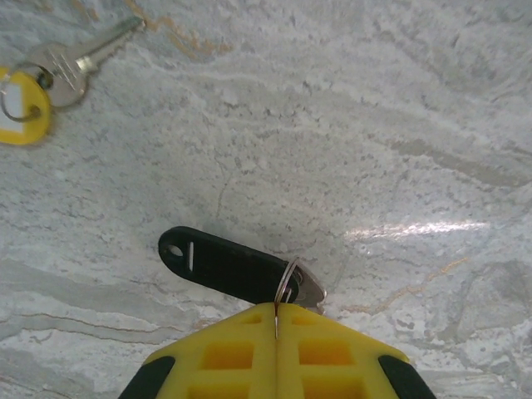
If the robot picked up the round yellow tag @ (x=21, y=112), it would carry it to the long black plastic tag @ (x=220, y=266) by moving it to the right in the frame.
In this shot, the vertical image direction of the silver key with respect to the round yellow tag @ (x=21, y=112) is down.
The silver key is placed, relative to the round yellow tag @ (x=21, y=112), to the right in this shot.
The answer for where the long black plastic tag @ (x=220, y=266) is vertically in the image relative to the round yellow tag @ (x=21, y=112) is down.
